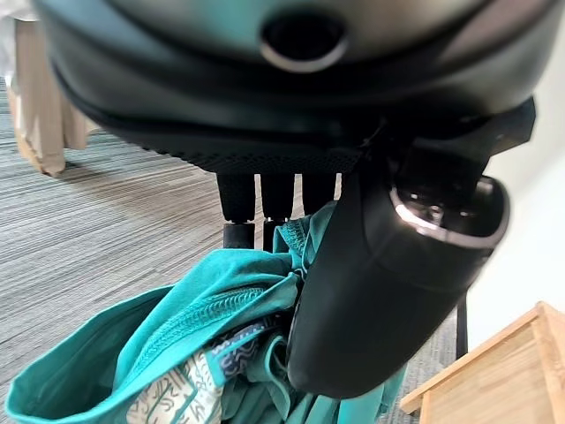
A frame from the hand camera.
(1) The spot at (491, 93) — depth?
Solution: about 5.4cm
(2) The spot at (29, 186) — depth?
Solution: about 81.5cm
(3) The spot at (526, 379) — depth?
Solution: about 37.2cm
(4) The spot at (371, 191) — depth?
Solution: about 6.5cm
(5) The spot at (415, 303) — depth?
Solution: about 6.5cm
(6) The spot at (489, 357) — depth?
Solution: about 47.8cm
